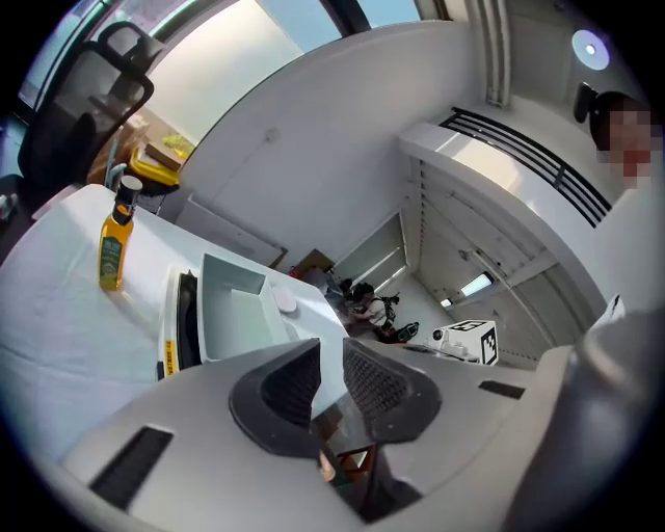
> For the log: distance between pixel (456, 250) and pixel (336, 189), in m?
approximately 2.47 m
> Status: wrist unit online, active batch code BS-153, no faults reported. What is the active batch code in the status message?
BS-153
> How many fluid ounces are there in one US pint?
One US pint is 16 US fluid ounces.
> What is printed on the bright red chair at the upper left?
The chair at the upper left is black, not red.
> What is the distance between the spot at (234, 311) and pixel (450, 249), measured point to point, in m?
approximately 3.46 m
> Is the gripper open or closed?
It is open.
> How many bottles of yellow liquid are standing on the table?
Just one.
